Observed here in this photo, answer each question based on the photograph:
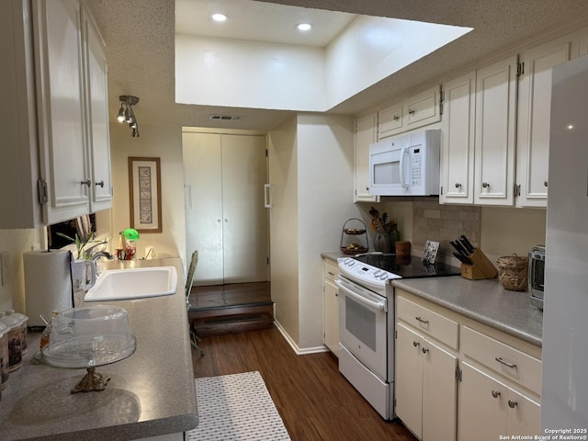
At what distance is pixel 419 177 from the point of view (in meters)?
2.44

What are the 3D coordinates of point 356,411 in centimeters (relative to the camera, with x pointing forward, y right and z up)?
(257, 42, -129)

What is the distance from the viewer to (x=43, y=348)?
1.15 m

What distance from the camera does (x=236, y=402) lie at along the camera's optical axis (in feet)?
8.83

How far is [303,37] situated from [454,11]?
1709 millimetres

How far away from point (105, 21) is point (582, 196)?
5.96 ft

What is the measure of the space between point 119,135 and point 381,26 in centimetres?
271

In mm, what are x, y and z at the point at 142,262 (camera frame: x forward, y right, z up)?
(3031, -1207, -334)

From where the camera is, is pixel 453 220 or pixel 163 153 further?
pixel 163 153

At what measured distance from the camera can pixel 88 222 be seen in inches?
116

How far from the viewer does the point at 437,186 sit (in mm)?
2412

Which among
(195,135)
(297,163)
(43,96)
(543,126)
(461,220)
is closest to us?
(43,96)

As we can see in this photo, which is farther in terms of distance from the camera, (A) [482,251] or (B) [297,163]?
(B) [297,163]

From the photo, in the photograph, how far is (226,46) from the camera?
300cm

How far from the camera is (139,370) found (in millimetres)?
1197

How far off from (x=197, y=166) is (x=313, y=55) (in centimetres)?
273

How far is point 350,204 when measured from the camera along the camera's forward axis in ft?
11.6

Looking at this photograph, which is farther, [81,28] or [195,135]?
[195,135]

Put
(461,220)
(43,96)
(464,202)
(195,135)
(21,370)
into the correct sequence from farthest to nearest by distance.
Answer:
(195,135)
(461,220)
(464,202)
(21,370)
(43,96)

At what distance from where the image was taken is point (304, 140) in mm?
3381

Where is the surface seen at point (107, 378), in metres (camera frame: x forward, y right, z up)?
(1.13, -0.56, -0.47)

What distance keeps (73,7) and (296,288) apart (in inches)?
108

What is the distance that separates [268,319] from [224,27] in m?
2.97
